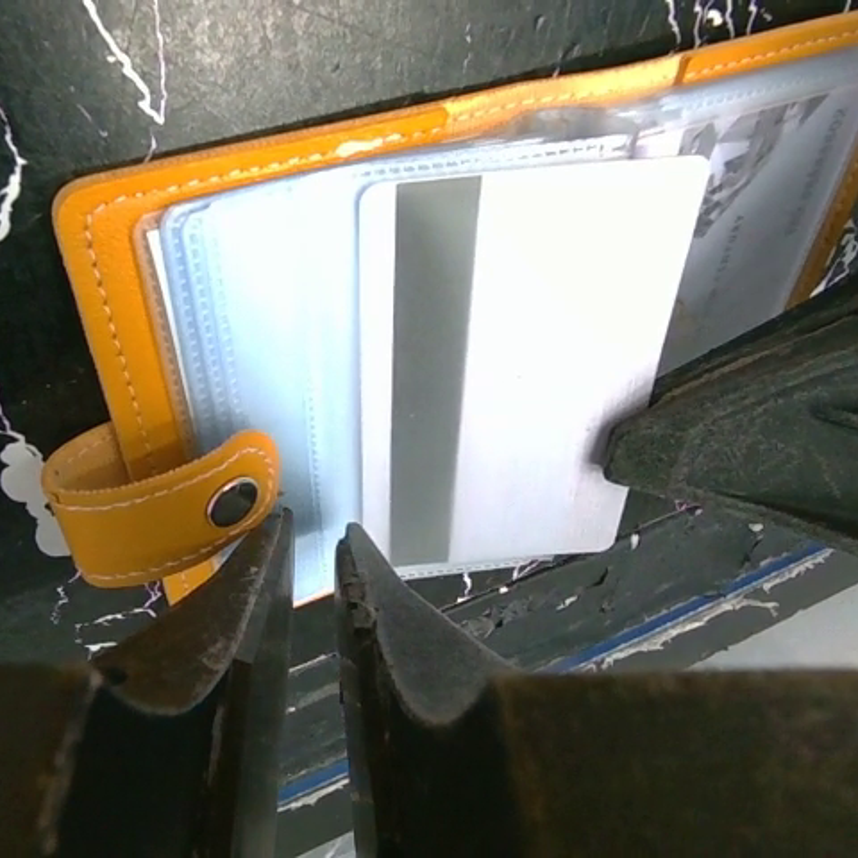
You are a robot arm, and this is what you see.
A gripper closing on the white credit card @ (x=522, y=260) needs an opening of about 5.5 cm.
From the lens, the card holder is about 12.6 cm away.
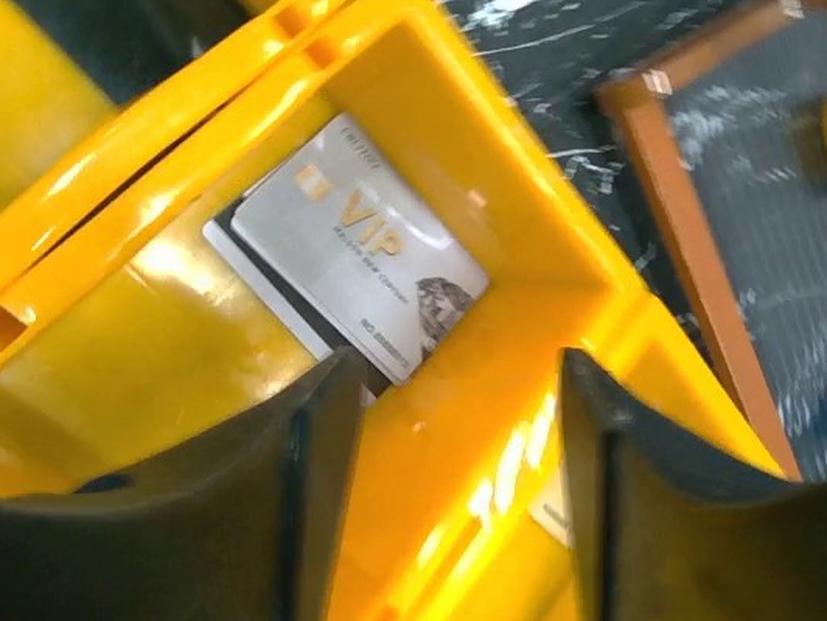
From the lens, the white credit card @ (x=372, y=274) is about 24.1 cm away.
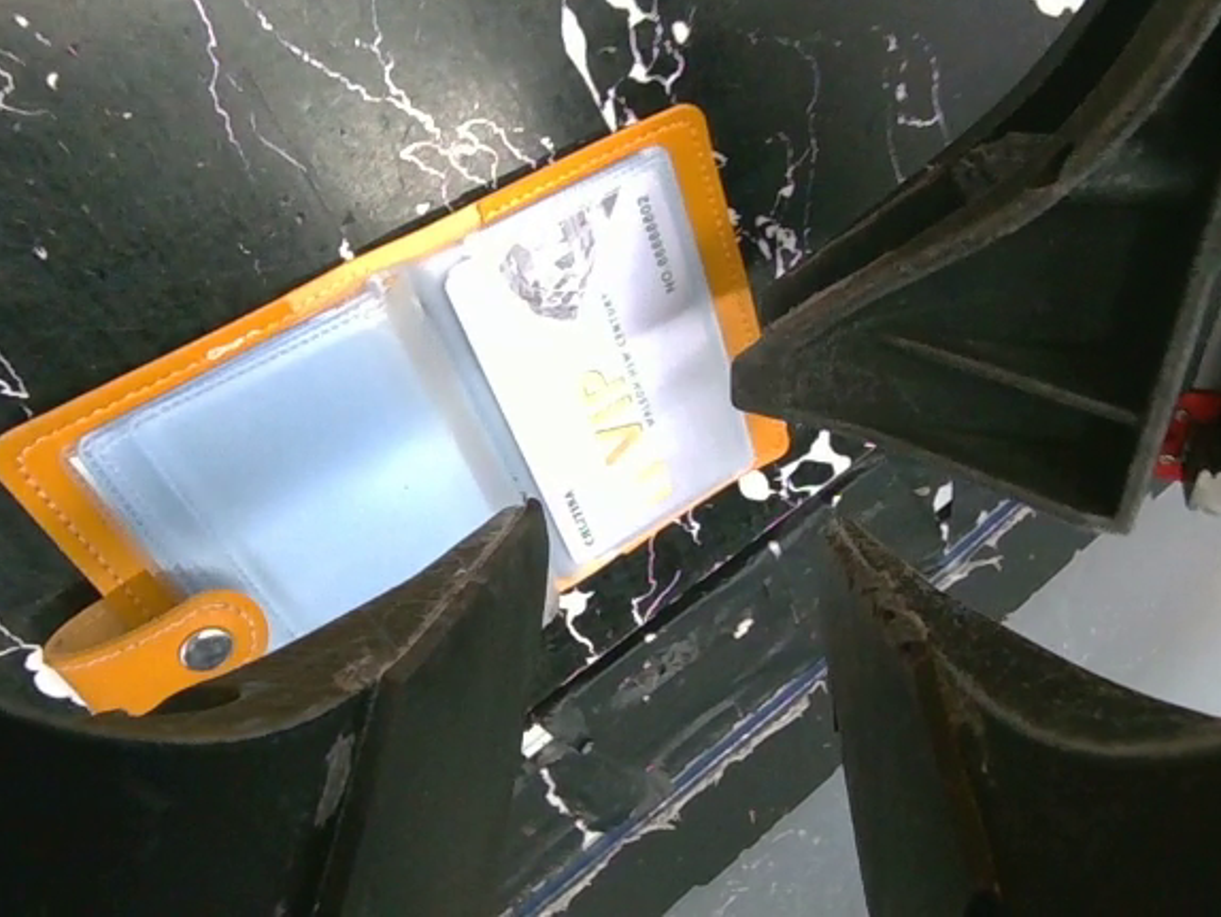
From the lens, the white credit card is about 20.7 cm away.
